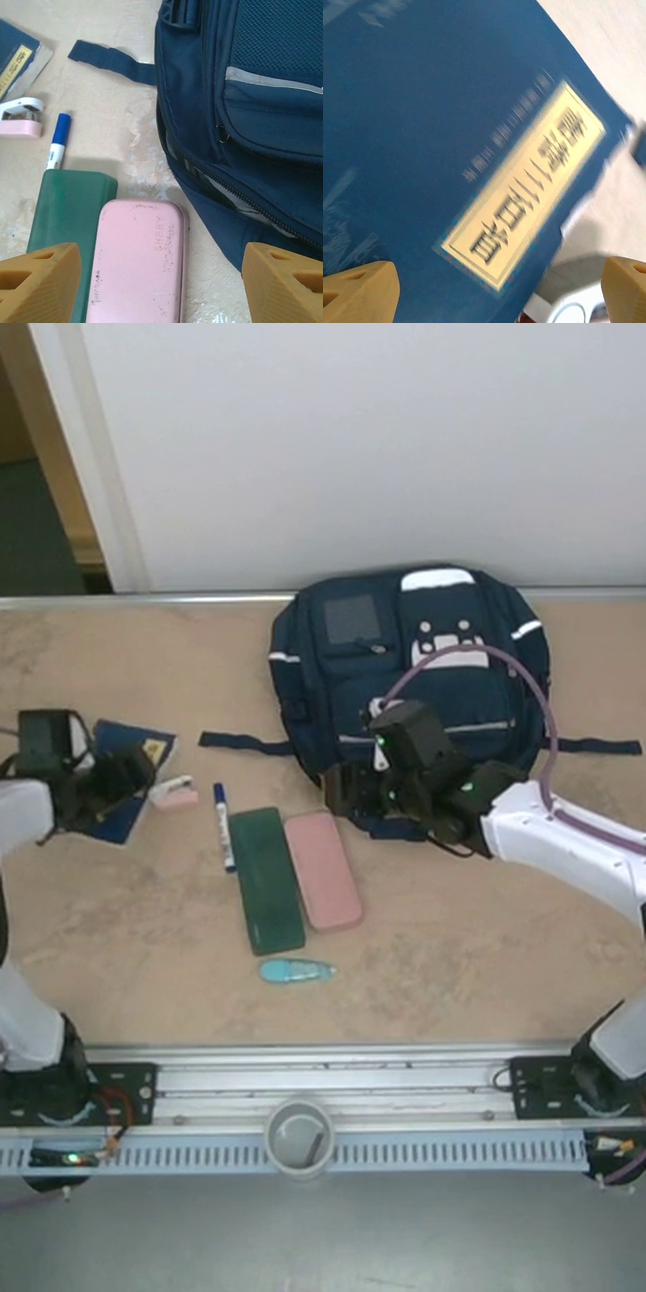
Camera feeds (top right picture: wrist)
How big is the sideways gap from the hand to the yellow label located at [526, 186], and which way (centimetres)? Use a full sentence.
Seen from the wrist camera, the yellow label located at [526, 186] is offset from the fingertips by 1.2cm to the right.

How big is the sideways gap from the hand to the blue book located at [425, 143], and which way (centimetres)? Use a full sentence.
Seen from the wrist camera, the blue book located at [425, 143] is offset from the fingertips by 2.5cm to the left.

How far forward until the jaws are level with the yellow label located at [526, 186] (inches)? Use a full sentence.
The axial distance from the jaws to the yellow label located at [526, 186] is 1.3in.

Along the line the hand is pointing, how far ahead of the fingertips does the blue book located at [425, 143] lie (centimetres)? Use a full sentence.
Looking down the gripper's axis, the fingertips are behind the blue book located at [425, 143] by 2.4cm.

